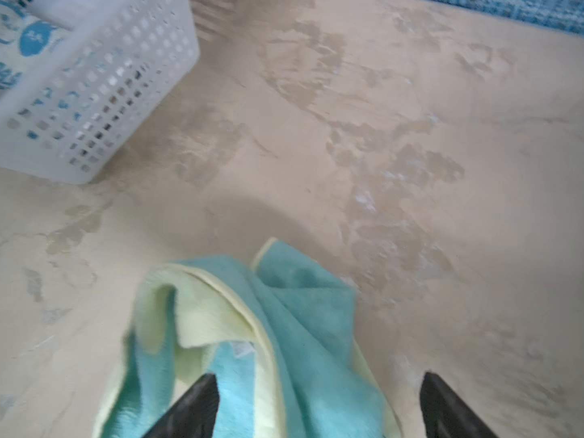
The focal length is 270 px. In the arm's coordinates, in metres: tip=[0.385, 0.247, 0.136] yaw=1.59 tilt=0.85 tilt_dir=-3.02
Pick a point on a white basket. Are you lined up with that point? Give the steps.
White basket: at (55, 126)
Where the gripper would land if it went straight down: (330, 378)
Gap right in the image ≈ -0.216 m
Gap up in the image ≈ 0.171 m
Image right, in the arm's axes = (cos(yaw), sin(yaw)) = (cos(1.59), sin(1.59)) = (-0.019, 1.000)
Image up, in the arm's axes = (-sin(yaw), cos(yaw)) = (-1.000, -0.019)
Move = gap right · image right + gap up · image up = -0.216 · (-0.019, 1.000) + 0.171 · (-1.000, -0.019) = (-0.167, -0.219) m
New position = tip + move = (0.385, 0.247) + (-0.167, -0.219) = (0.218, 0.028) m
Distance to move = √((-0.167)² + (-0.219)²) = 0.275 m
Lined up (within 0.02 m)? 0.275 ≥ 0.02, so no
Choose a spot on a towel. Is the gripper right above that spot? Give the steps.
Towel: at (257, 325)
Where the gripper would land if it went straight down: (330, 378)
Gap right in the image ≈ -0.035 m
Gap up in the image ≈ 0.025 m
Image right, in the arm's axes = (cos(yaw), sin(yaw)) = (cos(1.59), sin(1.59)) = (-0.019, 1.000)
Image up, in the arm's axes = (-sin(yaw), cos(yaw)) = (-1.000, -0.019)
Move = gap right · image right + gap up · image up = -0.035 · (-0.019, 1.000) + 0.025 · (-1.000, -0.019) = (-0.024, -0.035) m
New position = tip + move = (0.385, 0.247) + (-0.024, -0.035) = (0.361, 0.212) m
Distance to move = √((-0.024)² + (-0.035)²) = 0.042 m
Lined up (within 0.02 m)? 0.042 ≥ 0.02, so no
